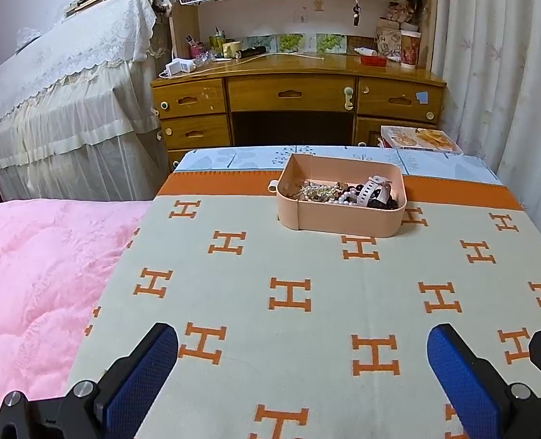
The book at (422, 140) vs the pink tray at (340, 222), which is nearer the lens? the pink tray
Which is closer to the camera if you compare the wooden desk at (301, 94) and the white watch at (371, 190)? the white watch
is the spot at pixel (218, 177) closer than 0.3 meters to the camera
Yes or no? no
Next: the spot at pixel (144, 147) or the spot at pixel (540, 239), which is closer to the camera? the spot at pixel (540, 239)
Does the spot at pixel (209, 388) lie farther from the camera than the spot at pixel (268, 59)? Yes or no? no
